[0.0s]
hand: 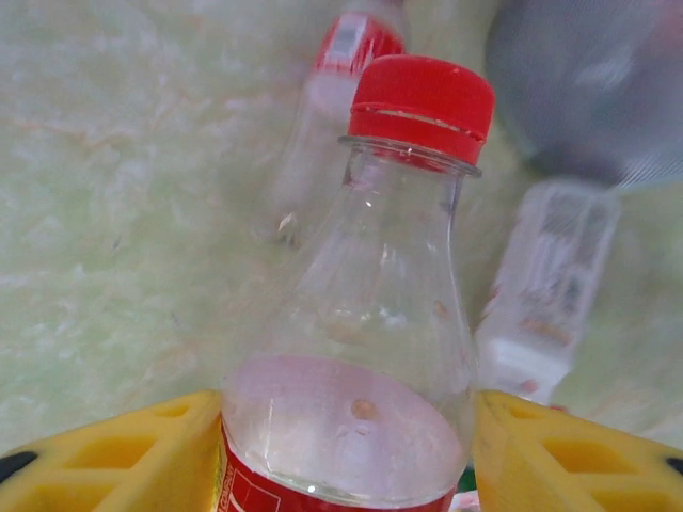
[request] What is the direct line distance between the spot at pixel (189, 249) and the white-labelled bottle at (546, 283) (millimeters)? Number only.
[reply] 249
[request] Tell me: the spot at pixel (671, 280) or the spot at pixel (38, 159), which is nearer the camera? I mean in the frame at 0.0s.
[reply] spot at pixel (38, 159)
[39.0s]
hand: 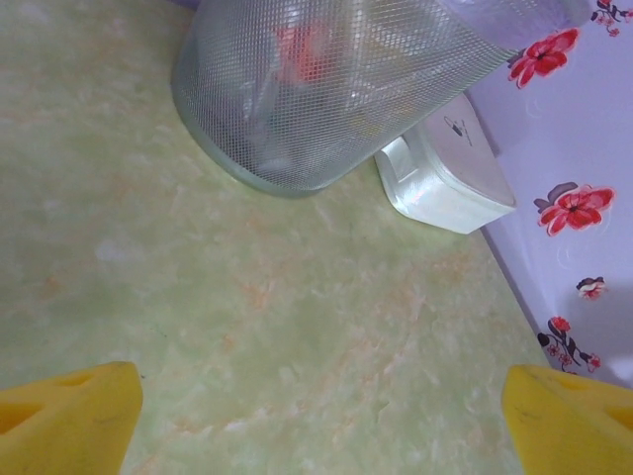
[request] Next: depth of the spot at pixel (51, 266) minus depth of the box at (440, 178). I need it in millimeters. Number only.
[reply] -250
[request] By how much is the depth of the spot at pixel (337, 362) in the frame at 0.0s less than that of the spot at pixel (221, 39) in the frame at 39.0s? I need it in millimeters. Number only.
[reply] 230
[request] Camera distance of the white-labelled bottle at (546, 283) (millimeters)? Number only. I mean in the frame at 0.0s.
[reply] 292
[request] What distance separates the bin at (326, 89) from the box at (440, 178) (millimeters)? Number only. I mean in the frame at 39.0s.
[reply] 243
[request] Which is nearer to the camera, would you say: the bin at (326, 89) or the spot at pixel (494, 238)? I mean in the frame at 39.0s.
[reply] bin at (326, 89)
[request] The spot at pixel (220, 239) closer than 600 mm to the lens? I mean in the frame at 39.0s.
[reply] yep
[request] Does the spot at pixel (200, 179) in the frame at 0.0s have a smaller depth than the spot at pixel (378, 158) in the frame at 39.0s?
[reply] yep
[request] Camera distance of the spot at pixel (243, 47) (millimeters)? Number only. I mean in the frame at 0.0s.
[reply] 315
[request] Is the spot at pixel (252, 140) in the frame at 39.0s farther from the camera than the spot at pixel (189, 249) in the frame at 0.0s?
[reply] yep
